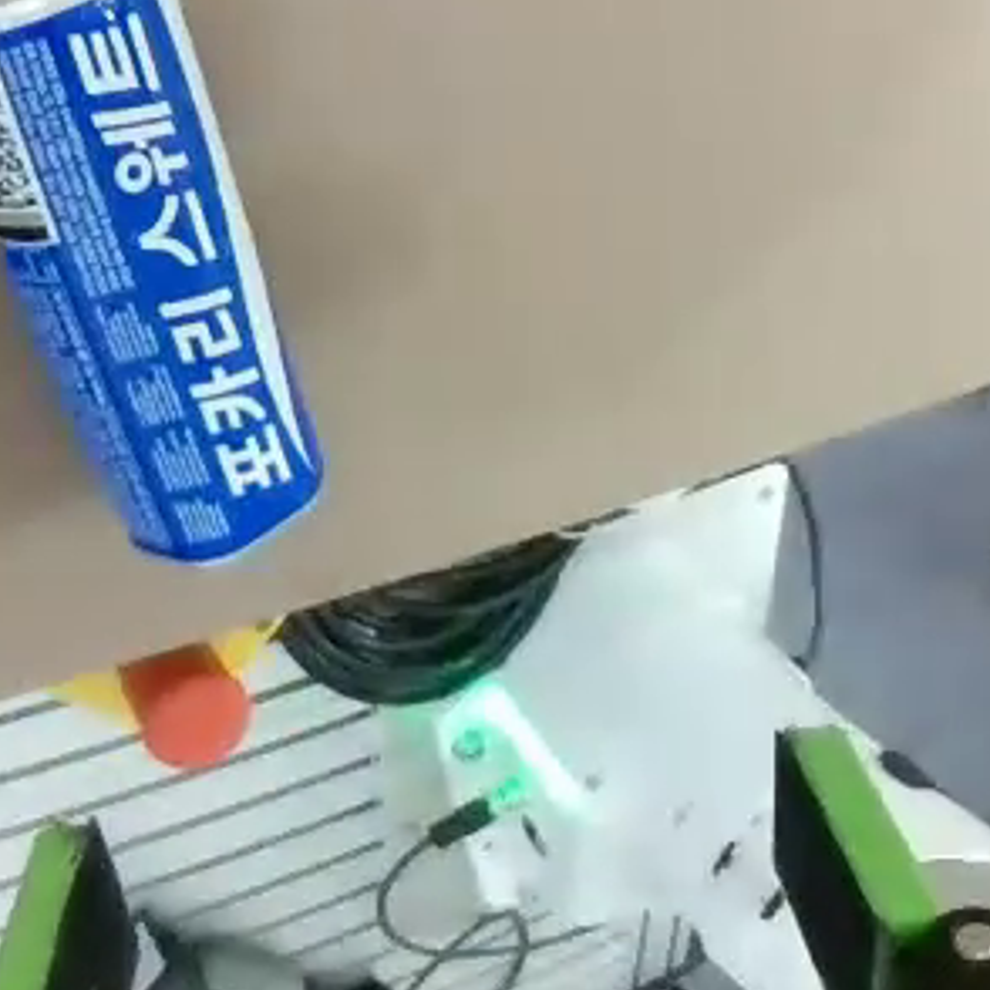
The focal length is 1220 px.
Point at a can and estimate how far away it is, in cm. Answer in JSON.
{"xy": [65, 75], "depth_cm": 21.3}
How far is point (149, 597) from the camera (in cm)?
33.0
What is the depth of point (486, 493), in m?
0.375
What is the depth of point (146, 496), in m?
0.267
